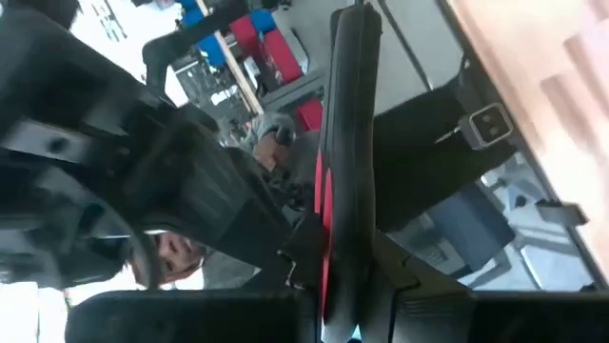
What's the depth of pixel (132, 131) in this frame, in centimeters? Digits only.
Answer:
12.1
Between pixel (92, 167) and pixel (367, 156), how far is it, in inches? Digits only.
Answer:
4.1
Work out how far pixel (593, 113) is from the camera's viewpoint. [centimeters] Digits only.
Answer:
29.6
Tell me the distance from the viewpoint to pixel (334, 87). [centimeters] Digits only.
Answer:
7.9
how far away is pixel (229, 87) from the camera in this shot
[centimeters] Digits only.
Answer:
334.8
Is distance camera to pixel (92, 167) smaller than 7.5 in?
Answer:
yes
